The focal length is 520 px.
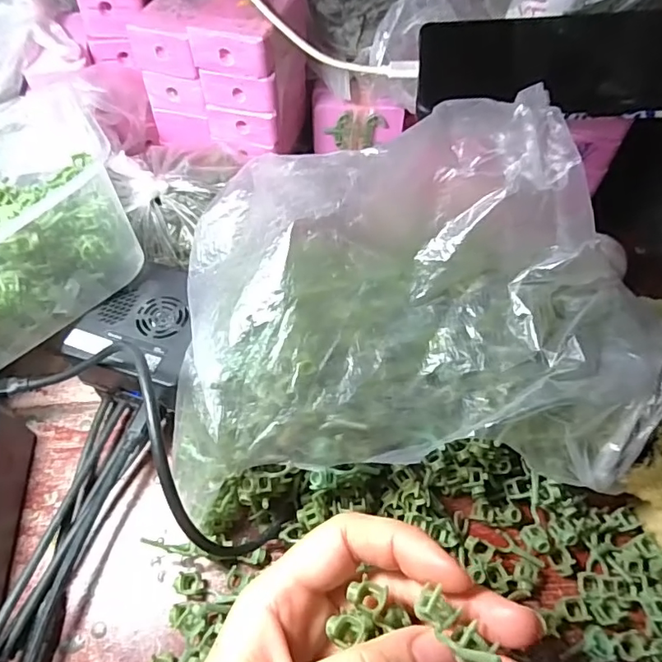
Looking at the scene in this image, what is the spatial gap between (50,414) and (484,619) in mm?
266

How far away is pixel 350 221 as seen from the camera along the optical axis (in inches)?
9.14

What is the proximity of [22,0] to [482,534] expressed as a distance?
44.8 centimetres

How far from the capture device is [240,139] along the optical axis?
378mm

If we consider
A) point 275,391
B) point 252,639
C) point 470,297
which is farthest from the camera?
point 470,297

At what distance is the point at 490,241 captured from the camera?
24.6 cm

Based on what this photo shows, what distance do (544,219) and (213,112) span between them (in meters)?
0.24

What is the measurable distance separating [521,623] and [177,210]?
0.31 meters

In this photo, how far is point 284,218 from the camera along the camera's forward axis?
0.23 m

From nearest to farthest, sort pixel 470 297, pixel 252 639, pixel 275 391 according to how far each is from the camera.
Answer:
pixel 252 639 → pixel 275 391 → pixel 470 297

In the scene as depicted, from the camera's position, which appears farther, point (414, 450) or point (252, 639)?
point (414, 450)

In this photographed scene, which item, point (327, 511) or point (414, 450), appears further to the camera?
point (327, 511)

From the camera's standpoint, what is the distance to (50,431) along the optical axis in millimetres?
299

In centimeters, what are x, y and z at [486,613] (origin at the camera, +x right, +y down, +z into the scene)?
(5.0, 9.1, 16.6)

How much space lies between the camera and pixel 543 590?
259 millimetres

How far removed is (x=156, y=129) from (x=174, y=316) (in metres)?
0.20

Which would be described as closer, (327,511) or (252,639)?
(252,639)

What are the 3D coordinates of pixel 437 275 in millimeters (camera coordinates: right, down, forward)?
(50, -26, 252)

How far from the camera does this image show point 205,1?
0.35 meters

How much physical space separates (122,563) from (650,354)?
278mm

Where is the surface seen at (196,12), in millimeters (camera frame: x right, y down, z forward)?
(-89, -209, 342)

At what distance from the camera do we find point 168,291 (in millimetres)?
300

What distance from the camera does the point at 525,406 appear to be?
0.751ft
